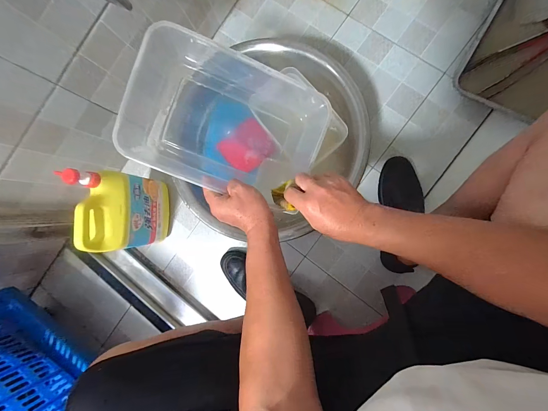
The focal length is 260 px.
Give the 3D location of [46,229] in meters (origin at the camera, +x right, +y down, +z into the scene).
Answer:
(-0.606, 0.065, 0.702)

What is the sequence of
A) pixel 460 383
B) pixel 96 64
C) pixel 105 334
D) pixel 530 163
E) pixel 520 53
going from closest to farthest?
pixel 460 383
pixel 530 163
pixel 96 64
pixel 520 53
pixel 105 334

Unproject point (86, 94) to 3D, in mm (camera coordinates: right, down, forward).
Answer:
(-399, -236, 560)

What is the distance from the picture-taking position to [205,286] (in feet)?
2.810

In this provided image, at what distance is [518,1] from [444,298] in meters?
0.743

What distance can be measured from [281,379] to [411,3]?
89.1 cm

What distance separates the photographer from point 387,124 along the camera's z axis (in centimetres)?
69.8

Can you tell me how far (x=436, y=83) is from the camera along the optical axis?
678mm

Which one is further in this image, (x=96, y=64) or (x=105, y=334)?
(x=105, y=334)

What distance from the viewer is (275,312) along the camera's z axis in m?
0.347

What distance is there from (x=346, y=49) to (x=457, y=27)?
0.270 m

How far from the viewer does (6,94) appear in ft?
1.511

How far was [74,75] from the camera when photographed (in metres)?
0.520

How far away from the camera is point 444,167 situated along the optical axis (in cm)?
67.7

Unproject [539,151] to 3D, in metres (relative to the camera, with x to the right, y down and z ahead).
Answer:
(0.300, -0.060, 0.297)

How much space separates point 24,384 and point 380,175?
35.60 inches

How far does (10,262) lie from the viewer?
672mm

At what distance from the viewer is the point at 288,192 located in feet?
1.372

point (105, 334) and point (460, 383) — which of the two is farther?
point (105, 334)

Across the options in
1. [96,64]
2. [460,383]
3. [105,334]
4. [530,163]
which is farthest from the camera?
[105,334]

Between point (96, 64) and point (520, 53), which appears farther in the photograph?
point (520, 53)

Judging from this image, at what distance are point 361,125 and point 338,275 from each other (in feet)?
1.284

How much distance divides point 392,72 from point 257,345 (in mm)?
725
